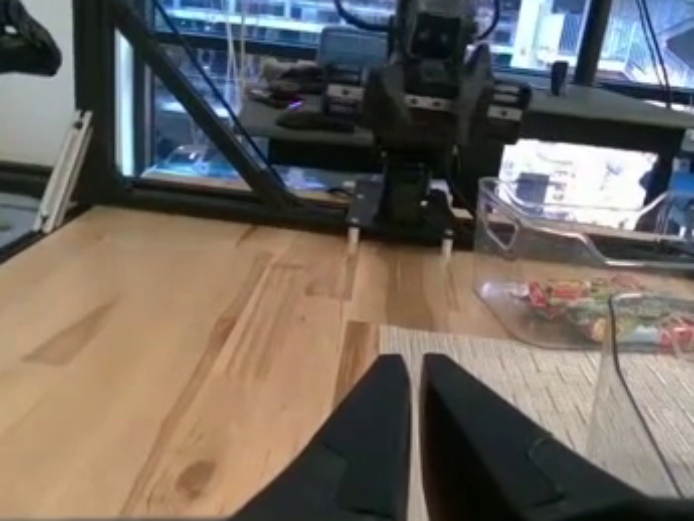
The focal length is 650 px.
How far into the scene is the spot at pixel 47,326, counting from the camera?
49.2 cm.
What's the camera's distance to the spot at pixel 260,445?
38.5 cm.
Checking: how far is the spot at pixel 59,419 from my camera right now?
38.9 cm.
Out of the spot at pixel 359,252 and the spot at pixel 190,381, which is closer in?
The spot at pixel 190,381.
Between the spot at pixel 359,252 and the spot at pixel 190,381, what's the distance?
31.2 cm.
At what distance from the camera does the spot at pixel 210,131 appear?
75.1 cm.
